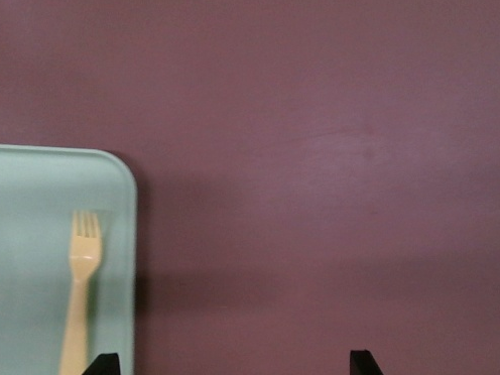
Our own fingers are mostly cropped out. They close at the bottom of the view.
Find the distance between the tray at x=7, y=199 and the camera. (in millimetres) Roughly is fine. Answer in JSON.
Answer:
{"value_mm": 312}
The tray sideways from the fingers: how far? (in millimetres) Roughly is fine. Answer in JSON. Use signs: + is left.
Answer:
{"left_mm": 193}
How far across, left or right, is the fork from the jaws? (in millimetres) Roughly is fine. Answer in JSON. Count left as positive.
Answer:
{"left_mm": 133}
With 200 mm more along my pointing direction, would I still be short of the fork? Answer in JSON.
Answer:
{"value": false}
